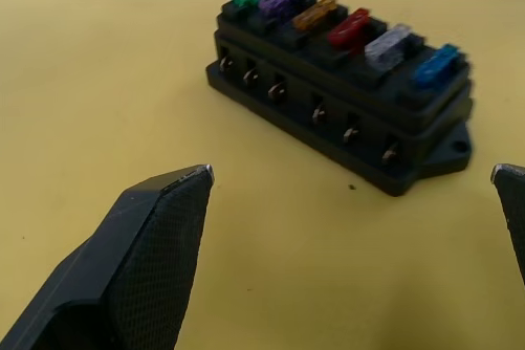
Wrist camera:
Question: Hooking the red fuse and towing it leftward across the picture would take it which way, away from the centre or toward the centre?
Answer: toward the centre

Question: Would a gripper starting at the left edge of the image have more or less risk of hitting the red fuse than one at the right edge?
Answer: less

